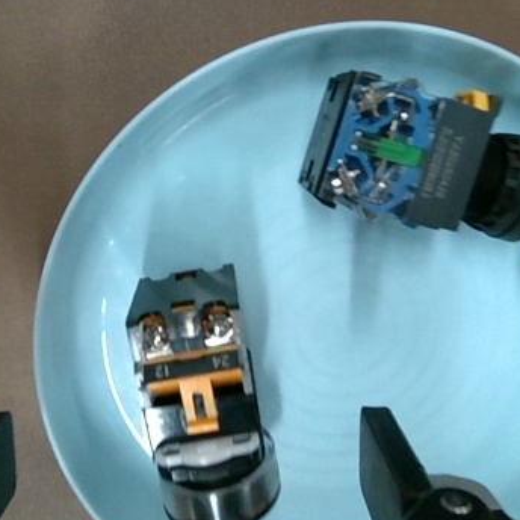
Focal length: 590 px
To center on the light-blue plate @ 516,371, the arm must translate right.
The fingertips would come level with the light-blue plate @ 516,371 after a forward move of 3 centimetres.
